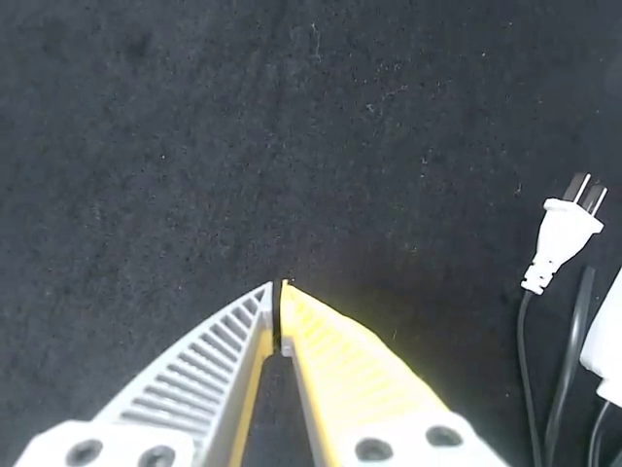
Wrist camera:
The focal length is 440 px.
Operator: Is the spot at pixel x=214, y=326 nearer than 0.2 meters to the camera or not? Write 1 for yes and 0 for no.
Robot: 1
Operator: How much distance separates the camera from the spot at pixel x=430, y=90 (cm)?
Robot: approximately 19.5 centimeters
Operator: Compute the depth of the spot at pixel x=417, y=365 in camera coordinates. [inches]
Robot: approximately 7.0 inches
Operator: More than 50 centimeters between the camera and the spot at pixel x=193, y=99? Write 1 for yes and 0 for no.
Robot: 0
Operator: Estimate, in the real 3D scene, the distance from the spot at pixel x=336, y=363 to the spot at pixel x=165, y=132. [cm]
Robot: approximately 12.8 centimeters
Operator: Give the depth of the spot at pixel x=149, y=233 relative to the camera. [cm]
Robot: approximately 17.9 centimeters
